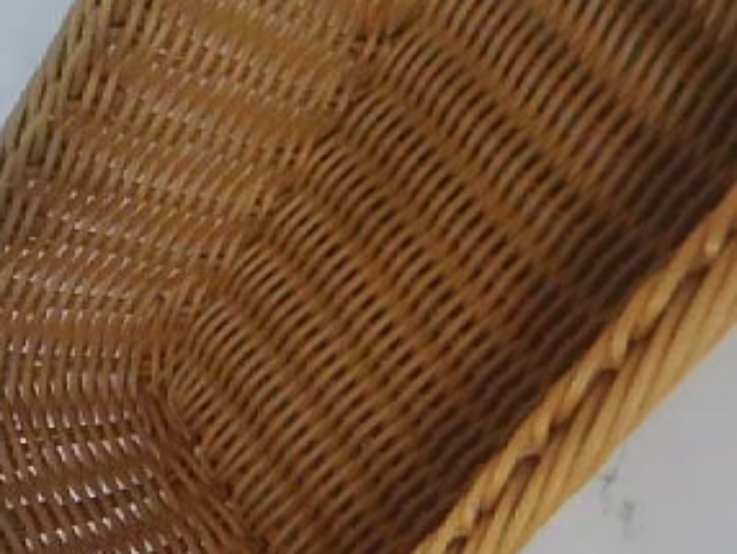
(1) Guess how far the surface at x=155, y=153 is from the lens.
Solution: 0.346 m
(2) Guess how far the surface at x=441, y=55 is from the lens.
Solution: 0.348 m
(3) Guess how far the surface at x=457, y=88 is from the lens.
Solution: 0.344 m
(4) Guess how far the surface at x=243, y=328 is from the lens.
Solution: 0.383 m
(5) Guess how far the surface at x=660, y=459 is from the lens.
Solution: 0.304 m
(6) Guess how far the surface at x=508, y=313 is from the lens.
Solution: 0.327 m
